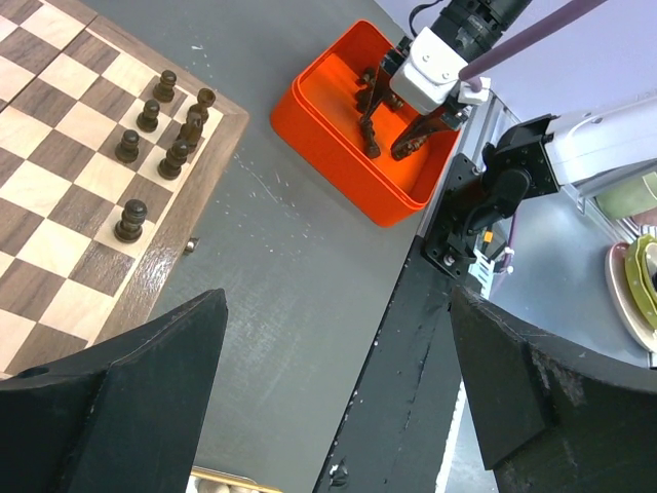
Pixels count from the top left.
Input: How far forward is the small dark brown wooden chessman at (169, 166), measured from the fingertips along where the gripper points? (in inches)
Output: Measured along the approach axis, the fingertips are short of the small dark brown wooden chessman at (169, 166) by 6.2 inches.
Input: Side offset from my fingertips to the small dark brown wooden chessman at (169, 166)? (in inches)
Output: The horizontal offset in the image from the tool tip to the small dark brown wooden chessman at (169, 166) is 5.0 inches to the left.
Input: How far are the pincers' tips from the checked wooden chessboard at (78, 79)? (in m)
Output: Right now, the checked wooden chessboard at (78, 79) is 0.285 meters from the gripper tips.
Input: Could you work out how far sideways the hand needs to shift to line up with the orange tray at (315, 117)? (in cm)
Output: The horizontal offset in the image from the tool tip to the orange tray at (315, 117) is 2.1 centimeters to the left.
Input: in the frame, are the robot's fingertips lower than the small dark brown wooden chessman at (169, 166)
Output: Yes.
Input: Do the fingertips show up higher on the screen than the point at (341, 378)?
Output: Yes.
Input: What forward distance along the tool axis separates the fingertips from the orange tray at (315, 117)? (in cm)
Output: Ignoring sideways offset, the orange tray at (315, 117) is ahead of the fingertips along the gripper's pointing direction by 26.0 centimeters.
